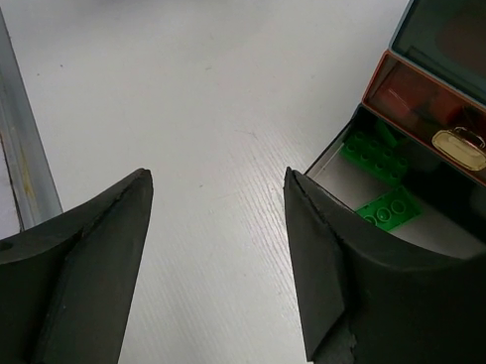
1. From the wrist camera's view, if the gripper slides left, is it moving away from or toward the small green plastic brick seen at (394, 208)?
away from
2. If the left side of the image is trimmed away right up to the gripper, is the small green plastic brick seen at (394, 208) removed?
no
